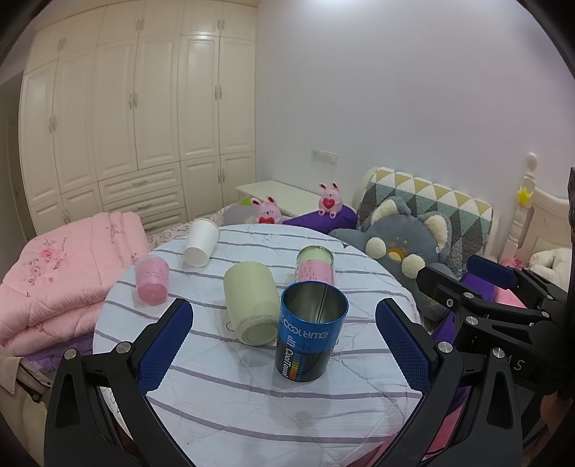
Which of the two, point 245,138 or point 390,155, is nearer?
point 390,155

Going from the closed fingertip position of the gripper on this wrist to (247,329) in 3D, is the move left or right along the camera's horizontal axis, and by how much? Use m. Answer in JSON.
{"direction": "left", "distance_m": 0.042}

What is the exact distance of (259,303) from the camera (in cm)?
26.1

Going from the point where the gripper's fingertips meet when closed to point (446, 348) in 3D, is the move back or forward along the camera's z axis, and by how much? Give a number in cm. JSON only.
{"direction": "back", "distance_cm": 7.1}

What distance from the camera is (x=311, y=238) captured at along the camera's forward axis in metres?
0.533

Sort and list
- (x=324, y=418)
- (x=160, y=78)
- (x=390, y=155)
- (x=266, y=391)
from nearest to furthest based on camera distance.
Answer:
(x=324, y=418)
(x=266, y=391)
(x=390, y=155)
(x=160, y=78)

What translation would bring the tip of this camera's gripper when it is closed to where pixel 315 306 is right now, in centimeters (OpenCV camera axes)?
(3.7, 4.3, 10.4)

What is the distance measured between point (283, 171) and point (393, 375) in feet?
6.045

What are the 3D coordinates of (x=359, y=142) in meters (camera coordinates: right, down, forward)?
(0.466, -0.572, 1.209)

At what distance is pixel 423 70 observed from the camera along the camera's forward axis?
2.323 feet

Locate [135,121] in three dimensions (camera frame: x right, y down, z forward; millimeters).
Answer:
(-1204, -942, 1341)

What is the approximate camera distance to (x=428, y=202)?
0.818 m

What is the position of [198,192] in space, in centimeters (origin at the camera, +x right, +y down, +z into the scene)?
(-79.4, -42.0, 196.5)

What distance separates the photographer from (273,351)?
25.8 cm

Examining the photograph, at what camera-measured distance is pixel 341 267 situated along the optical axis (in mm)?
427

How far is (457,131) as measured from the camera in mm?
714

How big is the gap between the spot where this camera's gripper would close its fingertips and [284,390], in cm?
15.9

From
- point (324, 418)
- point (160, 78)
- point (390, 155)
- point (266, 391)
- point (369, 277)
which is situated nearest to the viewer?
point (324, 418)

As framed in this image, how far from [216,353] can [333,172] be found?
1.410 meters

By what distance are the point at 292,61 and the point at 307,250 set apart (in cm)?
172.4

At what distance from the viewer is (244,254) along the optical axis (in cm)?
47.1

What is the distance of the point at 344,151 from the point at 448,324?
118.0 centimetres

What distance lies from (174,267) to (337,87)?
1.398 meters

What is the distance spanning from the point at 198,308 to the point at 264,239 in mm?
245

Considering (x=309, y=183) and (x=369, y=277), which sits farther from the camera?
(x=309, y=183)

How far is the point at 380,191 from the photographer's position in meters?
0.994

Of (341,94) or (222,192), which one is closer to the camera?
(341,94)
